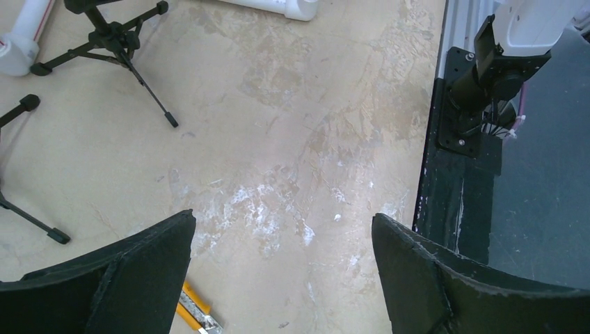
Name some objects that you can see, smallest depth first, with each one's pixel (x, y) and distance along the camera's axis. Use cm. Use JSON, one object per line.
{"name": "orange utility knife", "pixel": [193, 309], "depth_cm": 33.3}
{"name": "black tripod", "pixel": [122, 40], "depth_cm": 35.6}
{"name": "black tripod", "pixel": [29, 103], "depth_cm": 36.8}

